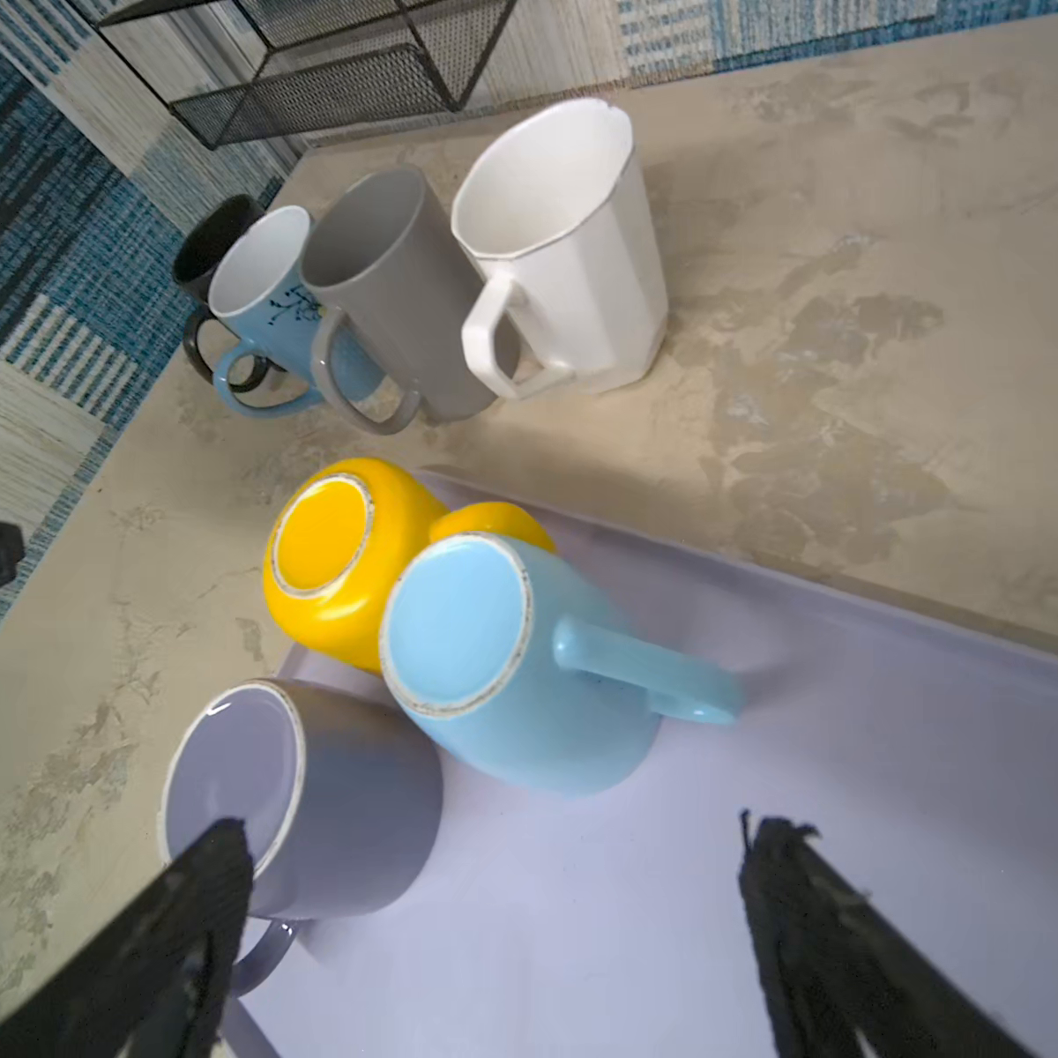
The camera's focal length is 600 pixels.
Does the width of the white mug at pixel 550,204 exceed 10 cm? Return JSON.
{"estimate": false}
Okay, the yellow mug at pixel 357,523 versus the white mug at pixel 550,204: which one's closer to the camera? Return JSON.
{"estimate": "yellow mug"}
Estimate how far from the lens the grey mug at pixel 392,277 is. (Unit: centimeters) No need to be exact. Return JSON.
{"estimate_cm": 29}
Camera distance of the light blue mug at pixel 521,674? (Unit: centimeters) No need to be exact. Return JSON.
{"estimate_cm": 17}
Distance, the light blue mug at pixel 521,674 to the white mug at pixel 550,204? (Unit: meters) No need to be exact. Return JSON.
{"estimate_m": 0.23}
